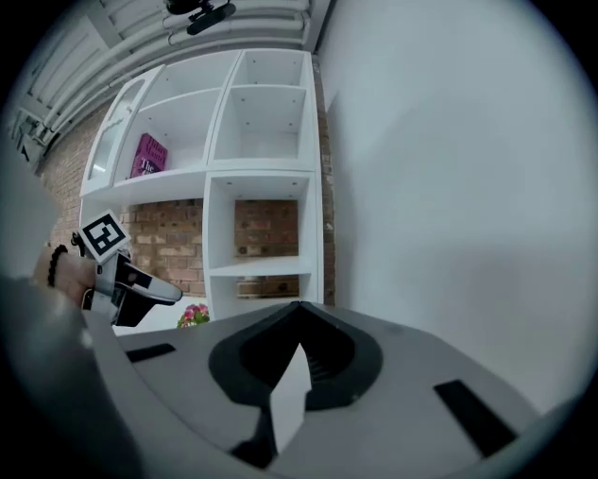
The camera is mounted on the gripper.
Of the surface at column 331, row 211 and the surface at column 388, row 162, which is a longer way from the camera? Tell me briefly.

The surface at column 331, row 211 is further away.

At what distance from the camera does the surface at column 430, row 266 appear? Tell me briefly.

Depth: 8.6 in.

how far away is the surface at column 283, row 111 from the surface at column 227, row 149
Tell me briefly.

About 11.1 in, straight-line.

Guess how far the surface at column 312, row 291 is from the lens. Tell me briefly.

Estimated at 14.4 in.

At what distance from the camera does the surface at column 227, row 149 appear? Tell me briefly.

It's 15.6 in away.

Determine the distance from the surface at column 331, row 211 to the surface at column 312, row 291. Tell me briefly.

The distance is about 18.0 in.

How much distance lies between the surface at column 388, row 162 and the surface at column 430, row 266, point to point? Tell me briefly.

Estimated: 11.2 in.

